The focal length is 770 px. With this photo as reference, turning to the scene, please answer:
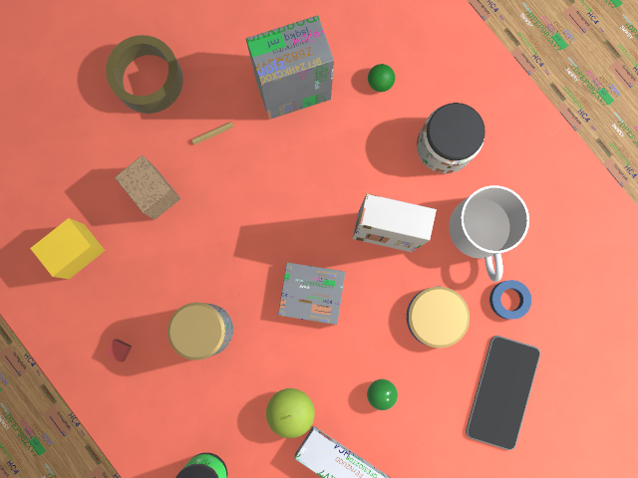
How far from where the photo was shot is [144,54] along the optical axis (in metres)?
1.13

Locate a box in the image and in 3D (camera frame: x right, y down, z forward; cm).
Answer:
(147,187), at (-23.0, -6.9, 102.9)

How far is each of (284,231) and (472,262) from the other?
27.3 centimetres

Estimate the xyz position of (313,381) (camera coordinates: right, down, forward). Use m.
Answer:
(-0.008, 0.202, 1.085)

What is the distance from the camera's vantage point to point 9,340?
1.80 meters

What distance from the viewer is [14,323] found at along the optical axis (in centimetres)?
109.1

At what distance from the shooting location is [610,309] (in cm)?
109.8

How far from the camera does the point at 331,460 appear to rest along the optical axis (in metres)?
1.04

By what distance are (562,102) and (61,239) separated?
4.264 ft

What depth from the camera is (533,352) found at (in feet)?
3.55

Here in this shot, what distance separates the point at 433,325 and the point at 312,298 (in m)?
0.17

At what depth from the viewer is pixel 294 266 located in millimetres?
1072

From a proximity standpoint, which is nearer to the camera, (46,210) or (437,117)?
(437,117)

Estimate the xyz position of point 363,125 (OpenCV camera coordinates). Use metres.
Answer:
(0.065, -0.165, 1.123)

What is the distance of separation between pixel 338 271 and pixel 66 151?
432 millimetres

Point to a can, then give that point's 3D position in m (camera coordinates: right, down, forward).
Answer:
[199, 331], at (-0.152, 0.118, 0.982)

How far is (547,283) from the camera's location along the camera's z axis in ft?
3.61
